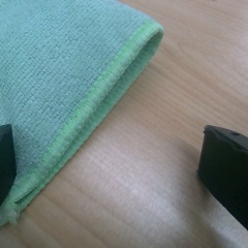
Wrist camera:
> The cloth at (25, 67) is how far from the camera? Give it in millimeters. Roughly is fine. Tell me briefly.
Maybe 91 mm.
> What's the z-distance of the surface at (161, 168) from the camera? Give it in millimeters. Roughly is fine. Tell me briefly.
The camera is 106 mm from the surface at (161, 168).
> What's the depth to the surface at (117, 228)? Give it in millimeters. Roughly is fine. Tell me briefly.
92 mm from the camera.
